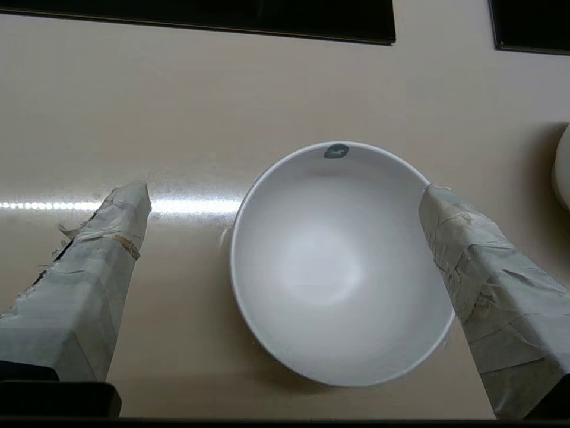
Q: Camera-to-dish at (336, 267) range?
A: 234 mm
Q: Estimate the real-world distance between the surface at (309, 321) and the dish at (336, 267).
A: 38 mm
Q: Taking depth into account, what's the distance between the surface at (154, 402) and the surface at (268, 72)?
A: 218 mm
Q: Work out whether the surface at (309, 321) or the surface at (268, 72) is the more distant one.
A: The surface at (268, 72)
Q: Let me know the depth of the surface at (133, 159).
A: 231 mm
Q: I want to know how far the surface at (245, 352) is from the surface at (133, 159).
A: 135 mm
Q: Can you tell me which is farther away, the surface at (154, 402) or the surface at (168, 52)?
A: The surface at (168, 52)
